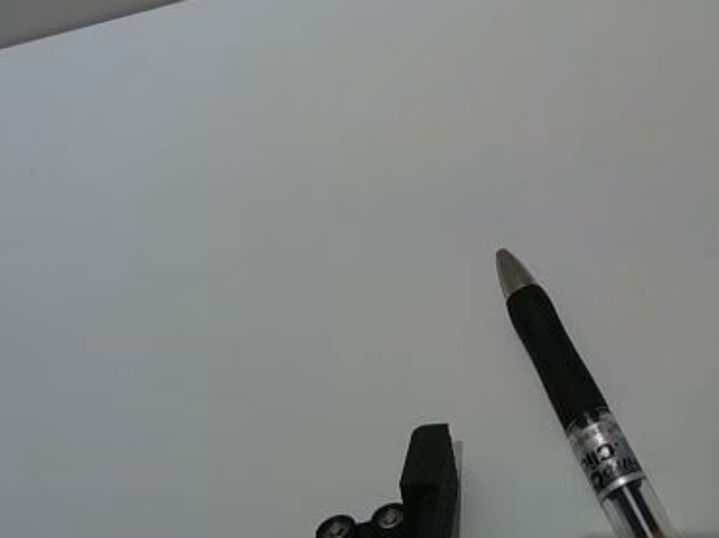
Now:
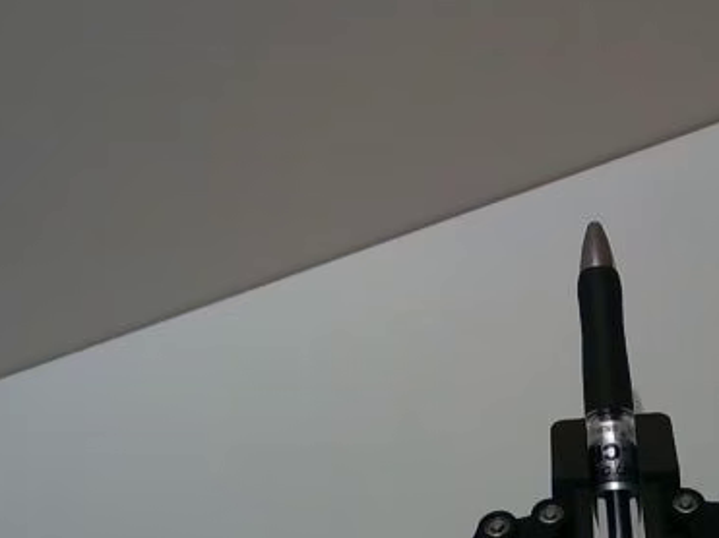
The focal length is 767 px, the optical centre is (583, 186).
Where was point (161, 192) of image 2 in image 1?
out of view
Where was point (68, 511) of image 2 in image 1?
out of view
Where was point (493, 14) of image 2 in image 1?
out of view
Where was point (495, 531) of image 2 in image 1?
on the gripper
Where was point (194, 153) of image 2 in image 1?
out of view
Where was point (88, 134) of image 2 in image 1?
out of view
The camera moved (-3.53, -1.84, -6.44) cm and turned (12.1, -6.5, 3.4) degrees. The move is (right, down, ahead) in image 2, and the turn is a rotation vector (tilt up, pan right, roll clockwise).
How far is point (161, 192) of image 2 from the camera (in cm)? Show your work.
Same point in image 1: out of view, so can't triangulate
Depth by eye ≈ 33.4 cm
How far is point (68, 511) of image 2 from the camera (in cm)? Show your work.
Same point in image 1: out of view, so can't triangulate
Depth by eye ≈ 29.4 cm
